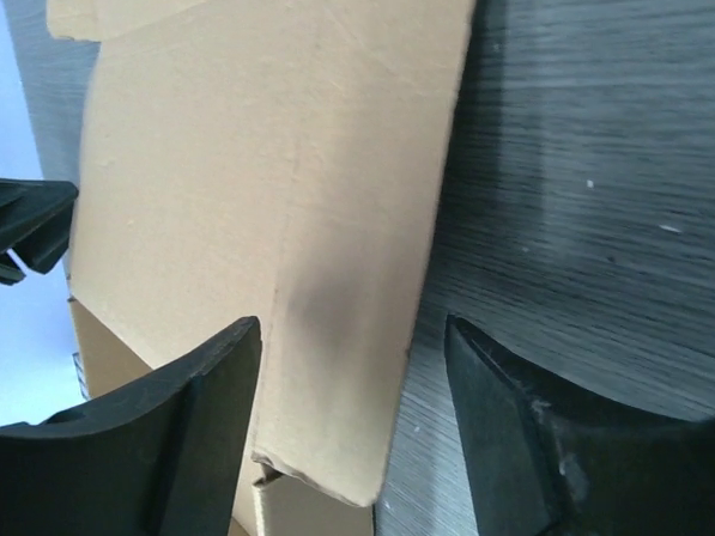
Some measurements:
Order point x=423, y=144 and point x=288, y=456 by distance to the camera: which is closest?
point x=423, y=144
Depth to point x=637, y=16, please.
4.2 inches
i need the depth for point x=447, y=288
6.5 inches
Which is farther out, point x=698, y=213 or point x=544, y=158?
point x=544, y=158
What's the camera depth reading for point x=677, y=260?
4.4 inches
